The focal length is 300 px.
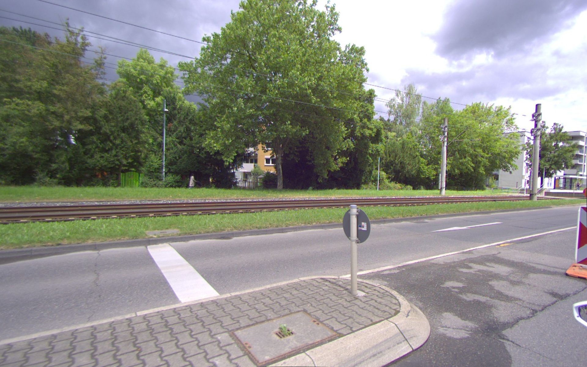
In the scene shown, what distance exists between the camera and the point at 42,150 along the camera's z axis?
28203 millimetres

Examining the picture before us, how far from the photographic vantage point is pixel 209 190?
791 inches

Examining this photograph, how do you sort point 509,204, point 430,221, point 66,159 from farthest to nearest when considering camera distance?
point 66,159
point 509,204
point 430,221

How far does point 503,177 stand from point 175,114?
79.3 m

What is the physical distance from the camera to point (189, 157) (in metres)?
29.1

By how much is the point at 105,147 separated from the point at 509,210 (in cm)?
3055

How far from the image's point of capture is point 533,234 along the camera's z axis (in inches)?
351

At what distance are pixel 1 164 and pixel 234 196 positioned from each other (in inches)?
744

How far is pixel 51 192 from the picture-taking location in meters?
15.4

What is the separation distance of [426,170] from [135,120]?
4393 cm

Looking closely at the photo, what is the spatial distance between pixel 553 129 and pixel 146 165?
7170 cm

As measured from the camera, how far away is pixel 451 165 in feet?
185

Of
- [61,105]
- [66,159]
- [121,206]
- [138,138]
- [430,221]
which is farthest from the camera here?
[138,138]

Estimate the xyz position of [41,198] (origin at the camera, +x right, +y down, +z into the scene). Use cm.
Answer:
(-1200, 59, 1421)

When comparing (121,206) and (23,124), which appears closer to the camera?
(121,206)

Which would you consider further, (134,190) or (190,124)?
(190,124)

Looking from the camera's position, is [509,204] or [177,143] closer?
[509,204]

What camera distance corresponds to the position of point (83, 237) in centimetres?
633

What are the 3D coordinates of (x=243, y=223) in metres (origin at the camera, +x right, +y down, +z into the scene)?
(-1.46, 1.01, 8.46)

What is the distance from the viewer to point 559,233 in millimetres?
9150

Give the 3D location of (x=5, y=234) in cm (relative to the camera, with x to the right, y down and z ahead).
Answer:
(-587, 95, 610)

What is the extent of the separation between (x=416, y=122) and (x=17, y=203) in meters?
55.7

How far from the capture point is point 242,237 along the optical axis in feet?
25.0
